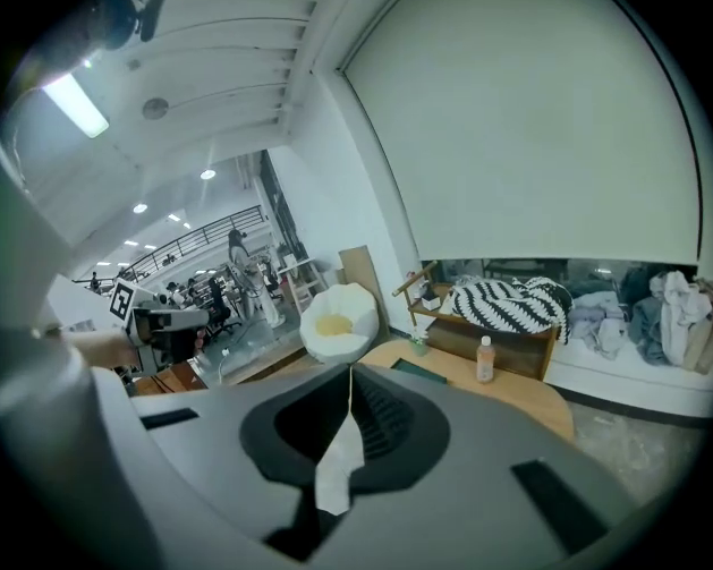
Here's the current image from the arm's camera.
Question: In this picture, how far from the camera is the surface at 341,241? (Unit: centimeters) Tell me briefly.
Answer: The distance from the camera to the surface at 341,241 is 194.0 centimeters.

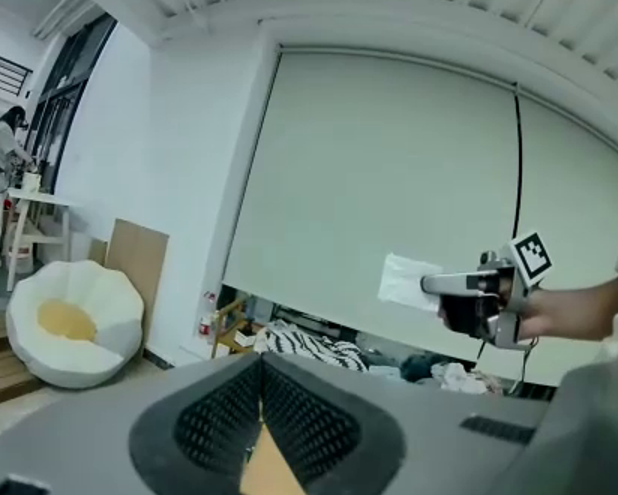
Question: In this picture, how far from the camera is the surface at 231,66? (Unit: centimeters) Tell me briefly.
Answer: The distance from the camera to the surface at 231,66 is 127.9 centimeters.

